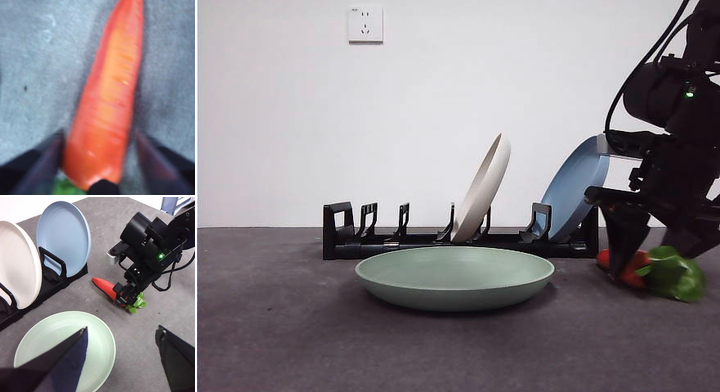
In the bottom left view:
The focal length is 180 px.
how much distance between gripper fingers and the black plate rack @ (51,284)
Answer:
Roughly 0.44 m.
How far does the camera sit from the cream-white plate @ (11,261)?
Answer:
Somewhere near 0.45 m.
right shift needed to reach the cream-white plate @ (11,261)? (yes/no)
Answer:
no
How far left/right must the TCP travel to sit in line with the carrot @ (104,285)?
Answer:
Probably 0.05 m to the left.
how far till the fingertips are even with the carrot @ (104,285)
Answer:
Roughly 0.38 m ahead of the tips.
